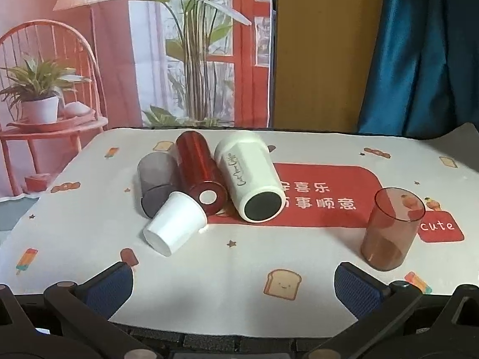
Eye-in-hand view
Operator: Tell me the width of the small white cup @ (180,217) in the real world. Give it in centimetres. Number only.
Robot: 5.4
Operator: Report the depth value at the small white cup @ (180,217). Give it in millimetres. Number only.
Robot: 393
